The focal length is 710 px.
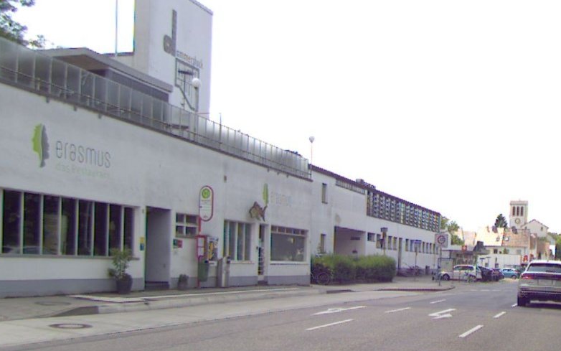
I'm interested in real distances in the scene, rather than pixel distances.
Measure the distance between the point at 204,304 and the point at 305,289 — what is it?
9.18m

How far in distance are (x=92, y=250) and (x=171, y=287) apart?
262 cm

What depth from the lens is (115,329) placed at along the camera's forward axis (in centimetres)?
1350

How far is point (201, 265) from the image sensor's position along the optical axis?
2539cm

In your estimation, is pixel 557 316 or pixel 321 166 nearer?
pixel 557 316

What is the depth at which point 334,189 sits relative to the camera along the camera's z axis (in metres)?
53.9

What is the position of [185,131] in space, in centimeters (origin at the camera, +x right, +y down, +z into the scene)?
(-328, -142, 2632)

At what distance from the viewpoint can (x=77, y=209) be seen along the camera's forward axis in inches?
925

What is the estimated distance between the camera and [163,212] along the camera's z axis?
80.4 feet

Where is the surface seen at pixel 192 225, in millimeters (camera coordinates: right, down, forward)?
(-3093, 1783, 26120)

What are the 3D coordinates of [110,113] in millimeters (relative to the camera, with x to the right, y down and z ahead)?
(-4865, -1640, 22177)

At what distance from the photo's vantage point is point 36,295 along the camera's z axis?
17.4 metres

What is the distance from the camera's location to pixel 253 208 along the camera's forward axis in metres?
29.8

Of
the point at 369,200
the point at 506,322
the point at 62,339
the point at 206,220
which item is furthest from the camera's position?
the point at 369,200

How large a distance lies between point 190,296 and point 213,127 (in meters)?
8.43

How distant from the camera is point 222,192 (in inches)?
1101

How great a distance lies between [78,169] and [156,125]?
3.99m

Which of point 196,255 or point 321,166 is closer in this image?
point 196,255

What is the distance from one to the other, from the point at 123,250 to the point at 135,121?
4.10m

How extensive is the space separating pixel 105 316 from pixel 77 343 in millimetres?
4211

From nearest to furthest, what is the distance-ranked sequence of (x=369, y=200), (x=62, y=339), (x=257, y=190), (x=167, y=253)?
(x=62, y=339), (x=167, y=253), (x=257, y=190), (x=369, y=200)

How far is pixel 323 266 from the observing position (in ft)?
124

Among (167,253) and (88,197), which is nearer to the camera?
(88,197)
